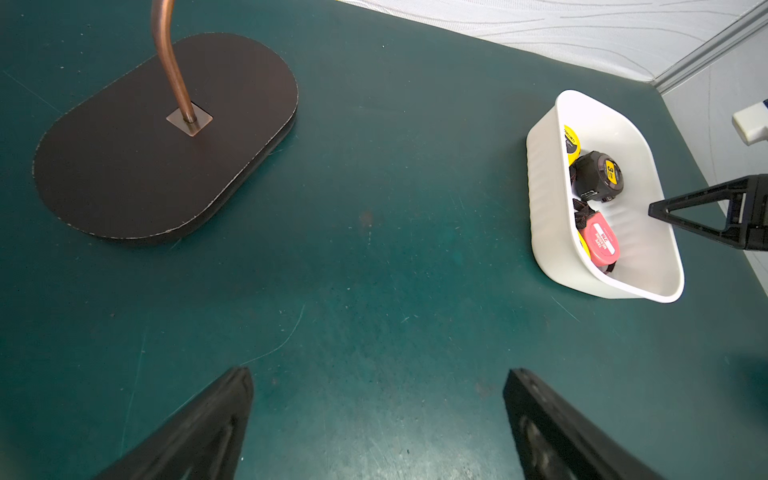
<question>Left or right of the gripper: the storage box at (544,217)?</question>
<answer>My answer: right.</answer>
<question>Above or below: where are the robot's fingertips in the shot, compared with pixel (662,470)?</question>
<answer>In the shot, the robot's fingertips are above pixel (662,470).</answer>
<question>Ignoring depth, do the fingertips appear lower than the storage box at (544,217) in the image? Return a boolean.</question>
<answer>True.</answer>
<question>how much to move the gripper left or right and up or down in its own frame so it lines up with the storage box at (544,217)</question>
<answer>It's 18.8 centimeters right and 3.5 centimeters down in the gripper's frame.</answer>
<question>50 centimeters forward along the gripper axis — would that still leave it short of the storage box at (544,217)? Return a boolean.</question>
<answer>false</answer>
